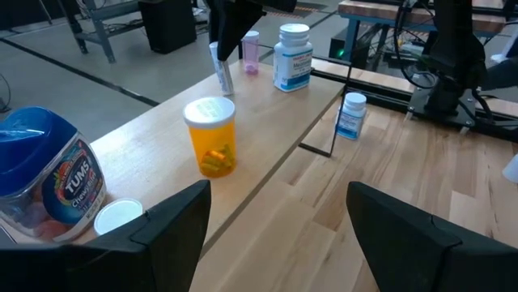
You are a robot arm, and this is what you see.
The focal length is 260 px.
From the camera's view, which of the two is not the rightmost: the white cap @ [209, 113] or the white bottle @ [294, 48]? -> the white cap
Would a line sliding down from the top of the photo reach the white bottle @ [294, 48] before the white cap @ [209, 113]? -> yes
Does the white cap @ [209, 113] miss out on being the less distant of it and the white bottle @ [294, 48] from the lens? -> no
Which direction, right or left from the camera's perspective, does the white bottle @ [294, 48] travel if someone pushes it directly away from the white cap @ [209, 113]? -> right
If a robot cleared objects in order of distance from the camera, farthest first, would the white cap @ [209, 113] be cleared before the white bottle @ [294, 48]? -> no
